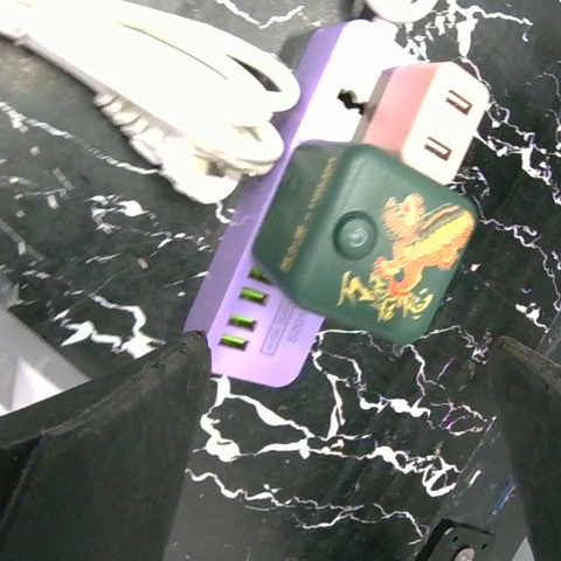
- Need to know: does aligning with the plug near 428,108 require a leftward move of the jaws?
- No
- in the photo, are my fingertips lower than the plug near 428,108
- Yes
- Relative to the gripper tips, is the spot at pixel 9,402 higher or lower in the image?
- Lower
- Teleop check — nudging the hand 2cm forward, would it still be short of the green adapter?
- Yes
